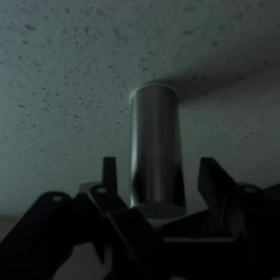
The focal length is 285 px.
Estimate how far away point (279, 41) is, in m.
0.151
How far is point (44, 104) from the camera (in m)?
0.213
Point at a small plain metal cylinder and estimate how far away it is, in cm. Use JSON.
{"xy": [157, 140], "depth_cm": 16.4}
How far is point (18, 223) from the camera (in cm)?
10.2
